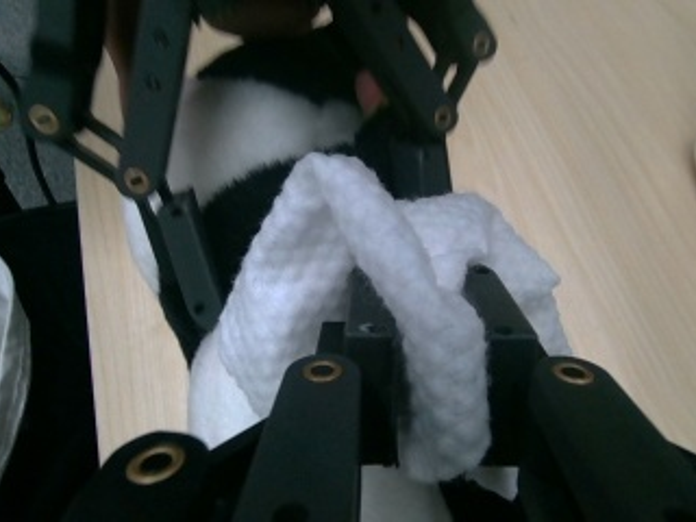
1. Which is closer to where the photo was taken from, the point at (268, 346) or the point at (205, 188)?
point at (268, 346)
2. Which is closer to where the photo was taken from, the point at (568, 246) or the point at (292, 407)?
point at (292, 407)
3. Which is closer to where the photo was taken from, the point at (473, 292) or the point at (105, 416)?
point at (473, 292)
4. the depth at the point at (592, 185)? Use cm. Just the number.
31.5
